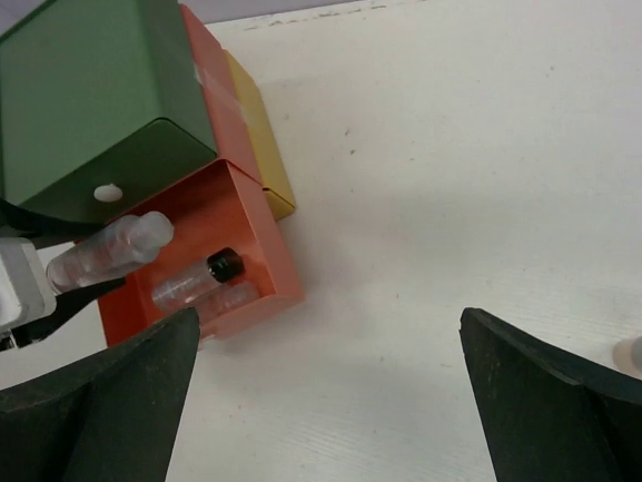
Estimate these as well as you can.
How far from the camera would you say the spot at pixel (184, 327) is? 14 centimeters.
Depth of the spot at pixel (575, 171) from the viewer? 40 centimeters.
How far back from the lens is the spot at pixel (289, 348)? 47 centimeters.
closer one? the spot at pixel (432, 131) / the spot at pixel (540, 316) The spot at pixel (540, 316).
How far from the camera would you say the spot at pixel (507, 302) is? 39 centimeters.
